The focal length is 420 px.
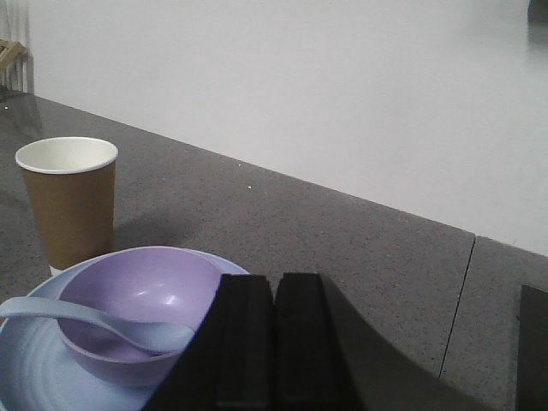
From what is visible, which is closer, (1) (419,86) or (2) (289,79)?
(1) (419,86)

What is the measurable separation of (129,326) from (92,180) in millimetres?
138

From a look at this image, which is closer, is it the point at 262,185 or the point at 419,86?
the point at 419,86

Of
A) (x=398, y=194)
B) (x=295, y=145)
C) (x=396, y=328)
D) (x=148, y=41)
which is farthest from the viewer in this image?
(x=148, y=41)

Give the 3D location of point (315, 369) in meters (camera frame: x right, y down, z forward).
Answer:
(0.007, 0.034, 0.081)

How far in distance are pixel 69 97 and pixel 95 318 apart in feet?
2.606

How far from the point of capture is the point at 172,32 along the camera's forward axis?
0.767 metres

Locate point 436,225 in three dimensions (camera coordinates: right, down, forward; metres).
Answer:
(0.237, 0.049, 0.634)

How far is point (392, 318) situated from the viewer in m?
0.437

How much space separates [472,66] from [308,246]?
1.030 feet

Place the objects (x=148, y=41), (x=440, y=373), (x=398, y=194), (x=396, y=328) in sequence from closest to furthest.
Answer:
1. (x=440, y=373)
2. (x=396, y=328)
3. (x=398, y=194)
4. (x=148, y=41)

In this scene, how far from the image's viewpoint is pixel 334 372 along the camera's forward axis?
80mm

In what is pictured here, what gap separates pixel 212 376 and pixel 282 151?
0.672 m

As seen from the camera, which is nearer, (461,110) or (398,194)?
(461,110)

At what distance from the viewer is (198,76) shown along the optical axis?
0.772 meters

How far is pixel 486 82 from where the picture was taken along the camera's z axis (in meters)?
0.552

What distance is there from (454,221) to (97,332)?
502 mm

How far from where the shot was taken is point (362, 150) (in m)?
0.665

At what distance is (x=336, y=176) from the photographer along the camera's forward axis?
704 mm

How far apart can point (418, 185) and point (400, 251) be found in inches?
5.17

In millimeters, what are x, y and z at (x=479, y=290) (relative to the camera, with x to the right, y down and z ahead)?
(236, 114, 499)

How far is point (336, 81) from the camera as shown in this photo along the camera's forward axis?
64.8 cm

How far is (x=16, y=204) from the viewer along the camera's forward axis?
0.564 meters
